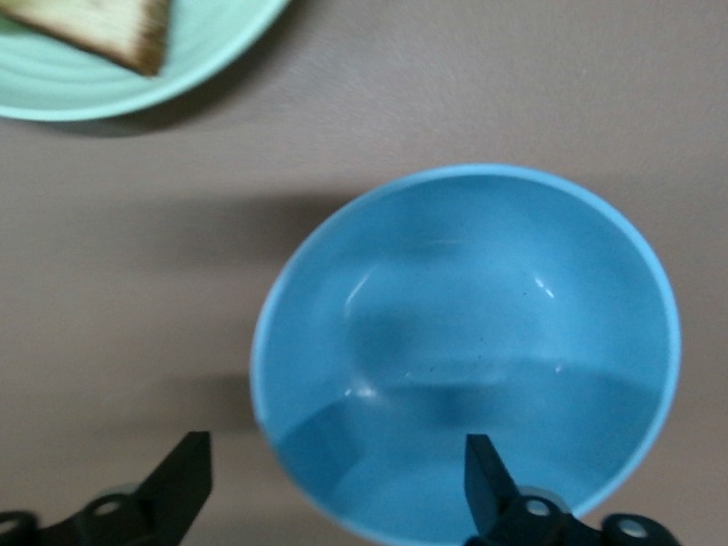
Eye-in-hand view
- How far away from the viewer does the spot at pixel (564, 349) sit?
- Close to 17.1 cm.
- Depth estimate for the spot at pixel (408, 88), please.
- Estimated at 16.5 cm.
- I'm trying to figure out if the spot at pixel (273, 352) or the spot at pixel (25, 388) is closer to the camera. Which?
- The spot at pixel (273, 352) is nearer.
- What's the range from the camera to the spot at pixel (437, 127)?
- Around 16.9 cm.
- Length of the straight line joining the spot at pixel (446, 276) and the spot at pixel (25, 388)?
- About 19.2 cm apart.
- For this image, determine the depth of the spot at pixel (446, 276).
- Approximately 17.3 cm.
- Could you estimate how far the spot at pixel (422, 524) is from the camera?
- 16.3 cm or so.
